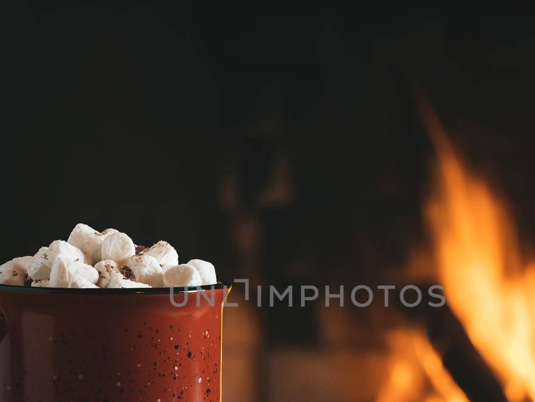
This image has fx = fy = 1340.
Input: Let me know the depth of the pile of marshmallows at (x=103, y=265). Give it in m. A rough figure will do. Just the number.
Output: 0.48
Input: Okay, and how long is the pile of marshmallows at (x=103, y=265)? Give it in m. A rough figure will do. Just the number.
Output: 0.08
